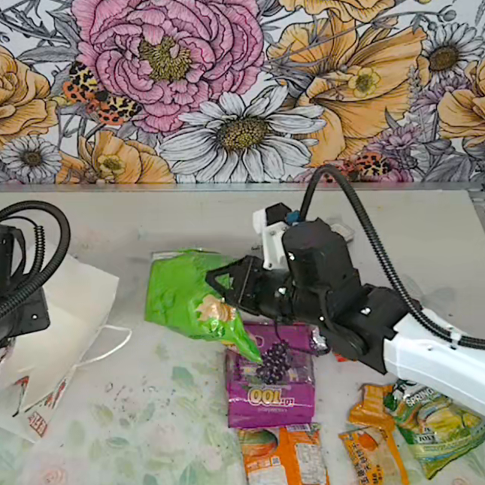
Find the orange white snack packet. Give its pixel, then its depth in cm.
(287, 472), 81.7 cm
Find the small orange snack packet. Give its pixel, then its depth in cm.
(373, 450), 86.3 cm
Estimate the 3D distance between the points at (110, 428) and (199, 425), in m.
0.139
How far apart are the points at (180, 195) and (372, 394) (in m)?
0.583
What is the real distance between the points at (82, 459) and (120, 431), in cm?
6.9
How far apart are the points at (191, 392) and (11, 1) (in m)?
0.711
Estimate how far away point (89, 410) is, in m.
0.915
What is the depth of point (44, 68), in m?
1.034
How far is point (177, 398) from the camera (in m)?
0.927
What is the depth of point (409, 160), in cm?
124.0
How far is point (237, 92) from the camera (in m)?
1.089
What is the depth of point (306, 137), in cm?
117.0
